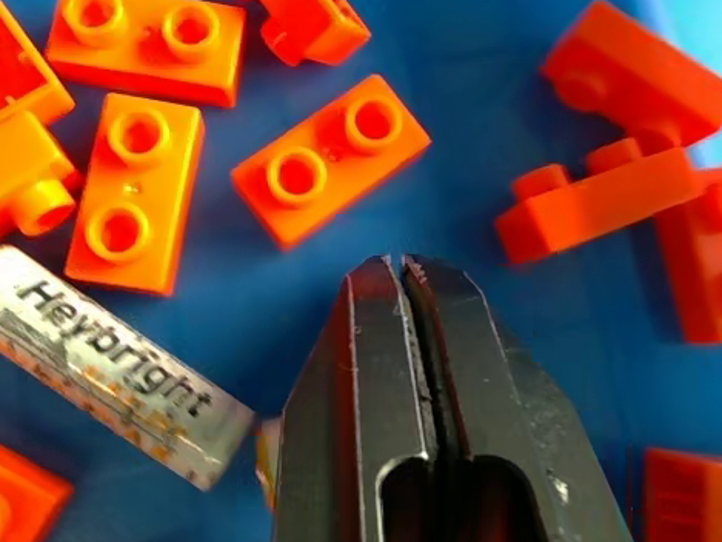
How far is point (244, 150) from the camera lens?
0.11 metres

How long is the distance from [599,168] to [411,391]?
0.219 ft

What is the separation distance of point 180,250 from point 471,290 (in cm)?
5.2

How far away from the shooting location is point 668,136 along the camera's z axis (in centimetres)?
11.0

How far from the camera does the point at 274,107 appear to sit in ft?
0.36

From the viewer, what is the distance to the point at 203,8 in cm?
9.8

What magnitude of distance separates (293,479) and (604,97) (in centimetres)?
9.2

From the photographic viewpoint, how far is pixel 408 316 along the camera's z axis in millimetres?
78

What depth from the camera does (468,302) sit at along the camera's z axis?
78 millimetres

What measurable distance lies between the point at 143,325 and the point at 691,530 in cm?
9.3

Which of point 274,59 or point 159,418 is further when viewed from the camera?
point 274,59

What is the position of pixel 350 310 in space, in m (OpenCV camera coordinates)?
(-0.001, 0.005, 0.079)

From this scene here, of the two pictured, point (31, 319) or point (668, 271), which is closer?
point (31, 319)

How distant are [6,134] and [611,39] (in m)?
0.10

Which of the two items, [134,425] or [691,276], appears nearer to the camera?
[134,425]

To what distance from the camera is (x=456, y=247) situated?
11.3cm

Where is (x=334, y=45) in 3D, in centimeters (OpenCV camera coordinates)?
(-0.5, -4.0, 10.5)

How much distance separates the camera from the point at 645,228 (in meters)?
0.12

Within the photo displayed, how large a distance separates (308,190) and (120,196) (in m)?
0.03

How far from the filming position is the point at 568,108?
0.391ft

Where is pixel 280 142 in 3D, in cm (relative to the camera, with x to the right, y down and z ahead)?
(-1.3, -2.2, 10.0)
